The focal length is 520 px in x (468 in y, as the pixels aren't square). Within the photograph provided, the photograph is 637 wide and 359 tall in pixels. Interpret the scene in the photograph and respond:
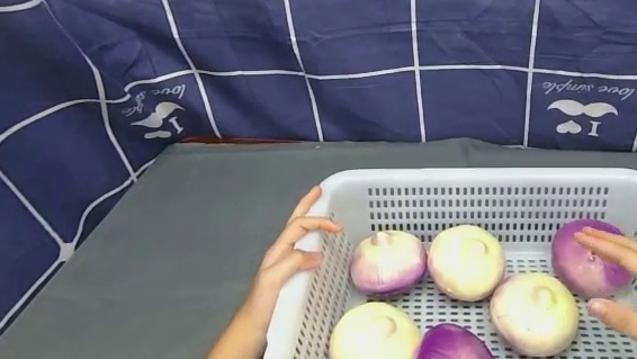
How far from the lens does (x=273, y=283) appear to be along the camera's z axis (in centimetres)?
45.7

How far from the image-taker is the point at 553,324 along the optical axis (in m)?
0.439

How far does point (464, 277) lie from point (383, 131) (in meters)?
0.316

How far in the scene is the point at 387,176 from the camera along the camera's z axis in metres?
0.546

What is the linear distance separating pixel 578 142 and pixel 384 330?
42.7cm

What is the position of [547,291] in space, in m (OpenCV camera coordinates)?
(0.197, 0.109, 0.444)

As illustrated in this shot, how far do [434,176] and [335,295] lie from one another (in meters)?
0.158

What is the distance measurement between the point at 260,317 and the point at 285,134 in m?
0.387

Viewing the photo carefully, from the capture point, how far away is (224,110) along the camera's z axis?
77.5 centimetres

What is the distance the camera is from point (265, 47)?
66.7 centimetres

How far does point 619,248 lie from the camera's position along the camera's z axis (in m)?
0.354

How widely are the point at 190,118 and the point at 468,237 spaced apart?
48.0cm

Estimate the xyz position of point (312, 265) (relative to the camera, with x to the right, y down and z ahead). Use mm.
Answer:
(-2, 79, 474)

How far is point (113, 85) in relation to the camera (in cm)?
67.0

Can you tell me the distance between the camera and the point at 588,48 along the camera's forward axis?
56.6cm

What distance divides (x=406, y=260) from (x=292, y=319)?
13.2cm

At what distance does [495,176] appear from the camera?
53.1 centimetres

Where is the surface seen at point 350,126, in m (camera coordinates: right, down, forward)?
(0.046, -0.085, 0.755)
